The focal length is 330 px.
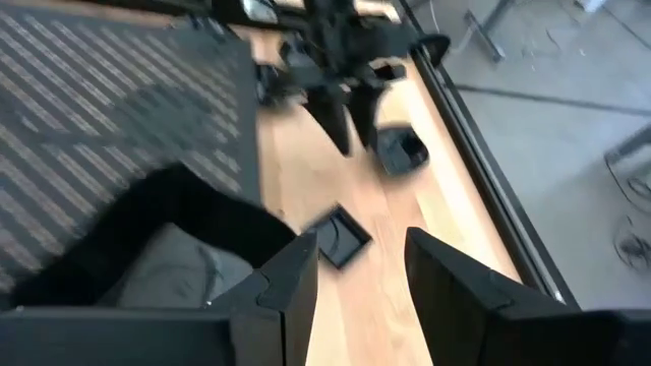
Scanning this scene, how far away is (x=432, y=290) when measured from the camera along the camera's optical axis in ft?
0.267

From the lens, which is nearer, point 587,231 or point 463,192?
point 463,192

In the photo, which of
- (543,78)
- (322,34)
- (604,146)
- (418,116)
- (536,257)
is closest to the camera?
(322,34)

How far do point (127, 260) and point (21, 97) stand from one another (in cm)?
14.2

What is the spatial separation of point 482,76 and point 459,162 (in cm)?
239.2

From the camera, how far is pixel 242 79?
27.2 cm

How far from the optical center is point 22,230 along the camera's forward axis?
166 millimetres

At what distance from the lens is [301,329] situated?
0.254ft

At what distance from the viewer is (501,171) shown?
196.1 cm

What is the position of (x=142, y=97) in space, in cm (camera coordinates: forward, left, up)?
(23.5, 13.2, 6.3)

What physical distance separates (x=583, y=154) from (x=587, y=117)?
0.555 meters

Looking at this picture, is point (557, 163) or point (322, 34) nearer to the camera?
point (322, 34)

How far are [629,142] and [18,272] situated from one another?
3.170 m

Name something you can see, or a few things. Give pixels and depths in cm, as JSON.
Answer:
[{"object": "angular plate", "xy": [153, 234], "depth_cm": 17.0}]

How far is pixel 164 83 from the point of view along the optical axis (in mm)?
247

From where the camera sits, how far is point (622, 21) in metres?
4.190

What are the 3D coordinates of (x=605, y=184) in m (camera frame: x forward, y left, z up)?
(2.180, -1.856, 0.002)

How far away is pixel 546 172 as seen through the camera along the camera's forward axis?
2.079m
